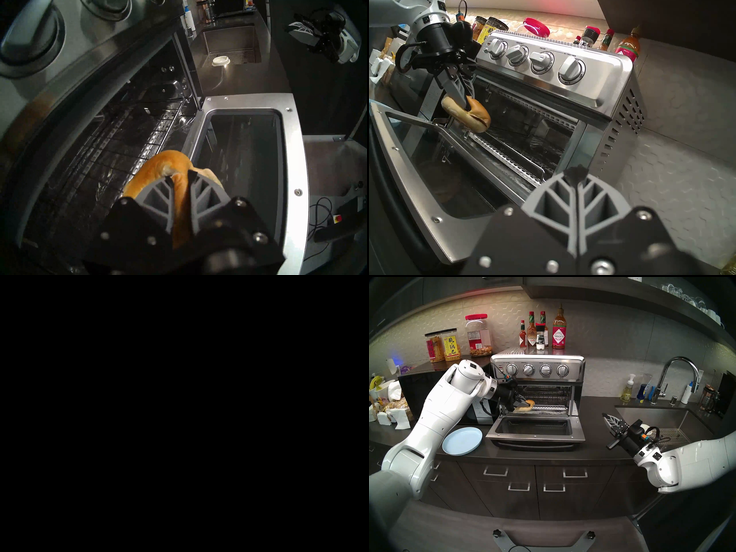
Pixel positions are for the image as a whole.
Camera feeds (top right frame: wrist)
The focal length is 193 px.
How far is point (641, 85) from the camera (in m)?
0.669
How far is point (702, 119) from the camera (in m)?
0.566
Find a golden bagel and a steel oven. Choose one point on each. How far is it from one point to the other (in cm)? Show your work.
Golden bagel: at (478, 114), depth ~ 34.5 cm
Steel oven: at (598, 82), depth ~ 30.6 cm
Difference across the image ~ 22.1 cm
Depth difference = 34.5 - 30.6 = 3.9 cm
Total distance = sqrt(difference across the image**2 + depth difference**2) = sqrt(22.1**2 + 3.9**2) = 22.4 cm
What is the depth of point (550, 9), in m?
0.871
